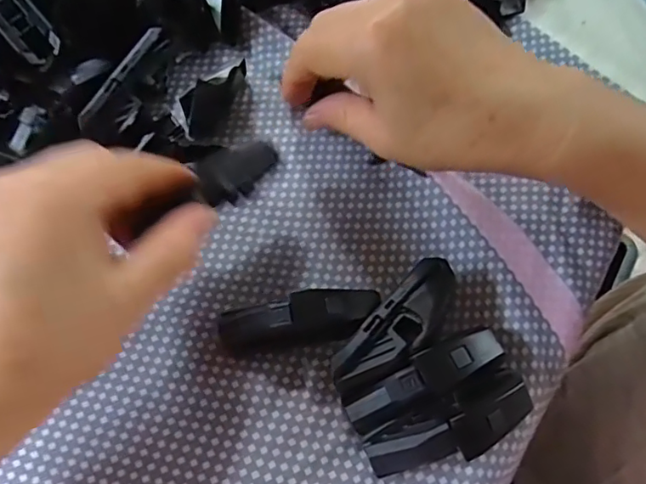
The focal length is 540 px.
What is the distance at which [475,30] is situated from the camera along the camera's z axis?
0.213m

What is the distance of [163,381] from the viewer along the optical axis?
237 millimetres

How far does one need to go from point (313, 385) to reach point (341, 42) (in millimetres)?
146

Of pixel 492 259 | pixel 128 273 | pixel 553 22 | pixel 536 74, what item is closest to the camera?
pixel 128 273

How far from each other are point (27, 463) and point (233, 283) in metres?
0.115

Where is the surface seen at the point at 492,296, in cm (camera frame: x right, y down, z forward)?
(7.9, 2.6, 25.4)

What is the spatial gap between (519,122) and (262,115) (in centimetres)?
13.8

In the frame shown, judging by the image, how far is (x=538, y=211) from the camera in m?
0.270

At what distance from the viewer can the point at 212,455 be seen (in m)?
0.226

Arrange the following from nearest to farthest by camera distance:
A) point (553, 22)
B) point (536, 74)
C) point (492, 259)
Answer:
1. point (536, 74)
2. point (492, 259)
3. point (553, 22)

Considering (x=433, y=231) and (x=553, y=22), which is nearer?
(x=433, y=231)

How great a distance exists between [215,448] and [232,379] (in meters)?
0.030

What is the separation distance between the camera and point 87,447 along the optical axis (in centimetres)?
22.5

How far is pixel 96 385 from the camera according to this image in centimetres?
23.6

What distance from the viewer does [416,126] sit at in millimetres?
217

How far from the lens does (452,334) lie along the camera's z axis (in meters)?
0.251

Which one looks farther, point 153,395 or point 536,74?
point 153,395

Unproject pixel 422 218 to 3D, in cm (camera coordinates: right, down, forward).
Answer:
(4.9, -1.2, 26.9)

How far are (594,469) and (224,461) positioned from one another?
25.3 centimetres

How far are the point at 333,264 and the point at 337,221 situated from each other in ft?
0.074

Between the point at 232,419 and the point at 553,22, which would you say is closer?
the point at 232,419

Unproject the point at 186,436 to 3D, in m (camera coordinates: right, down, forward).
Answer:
(-0.058, 0.083, 0.229)

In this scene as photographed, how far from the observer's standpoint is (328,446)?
0.229m
